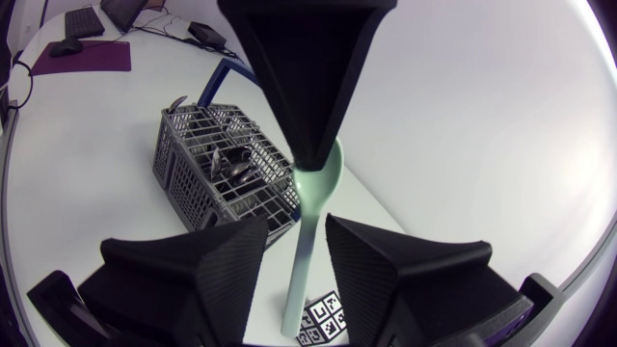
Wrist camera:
[request] How far is the point at x=277, y=258 from me, looking through this camera? Reply in plain English.
[reply] Approximately 0.336m.
[request] Does the point at x=331, y=315 sit beyond the 0.4m mark from the camera?
[reply] nope
[request] Seen from the camera, which is farther off, the point at x=135, y=64 or the point at x=165, y=191? Reply in plain English.
[reply] The point at x=135, y=64, I'd say.
[request] Tell me if the point at x=269, y=274 is beyond 0.6m from the camera.
[reply] nope
[request] What is the true 3D distance from the point at x=194, y=10 to the point at x=331, y=315? Reply in plain English.
[reply] Around 1.698m, point to point.
[request] For this image, determine the depth of the point at x=194, y=10. Reply in plain English.
[reply] Close to 1.104m.
[request] Please estimate how far the point at x=269, y=274 lies from the point at x=123, y=142. Reply in plain English.
[reply] About 0.341m.
